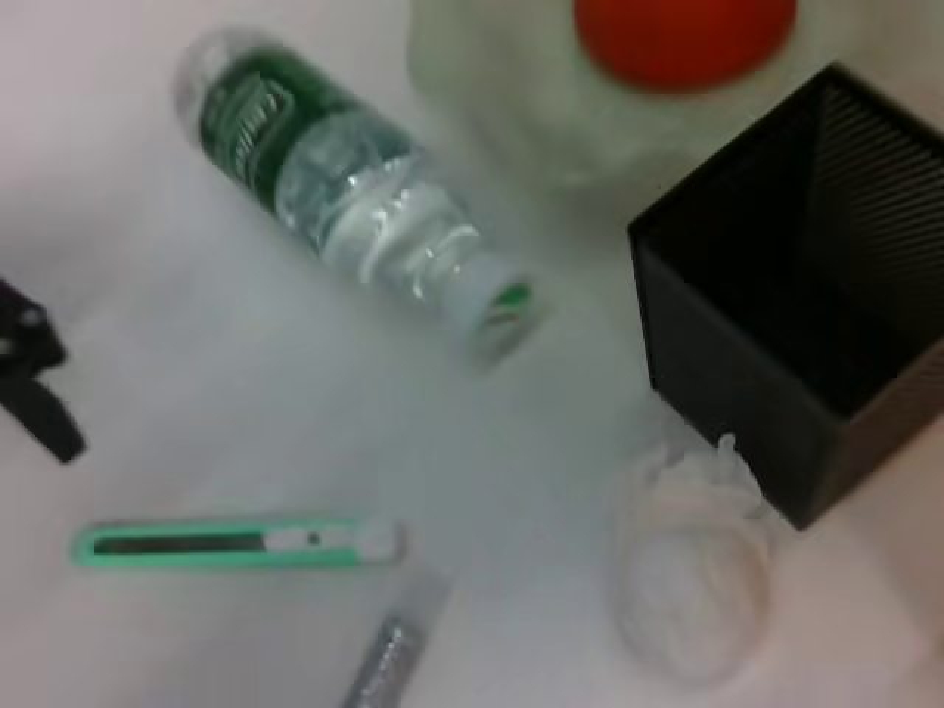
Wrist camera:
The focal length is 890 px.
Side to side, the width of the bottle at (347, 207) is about 5.8 centimeters.
